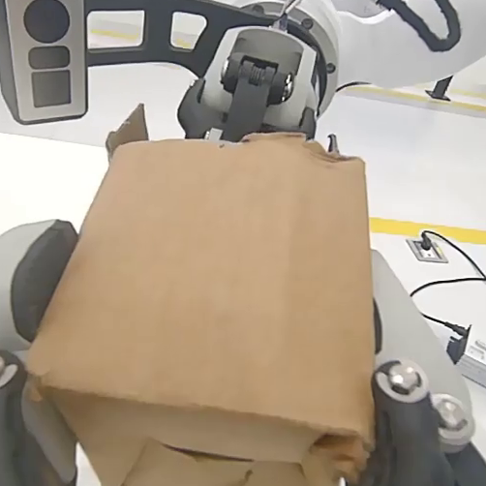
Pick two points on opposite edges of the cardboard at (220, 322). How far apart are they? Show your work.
Physical size ≈ 6.6 cm
Opposite edges: (54, 295), (372, 348)
Apparent size = √((372 − 54)² + (348 − 295)²) = 322 px
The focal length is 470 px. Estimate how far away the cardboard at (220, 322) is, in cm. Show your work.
Distance = focal length × physical size / apparent size = 470 × 6.6 / 322 = 9.6 cm
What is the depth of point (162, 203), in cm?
11.5
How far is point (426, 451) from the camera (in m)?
0.074
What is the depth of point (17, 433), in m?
0.078
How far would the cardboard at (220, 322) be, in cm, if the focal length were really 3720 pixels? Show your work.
Distance = focal length × physical size / apparent size = 3720 × 6.6 / 322 = 76.2 cm
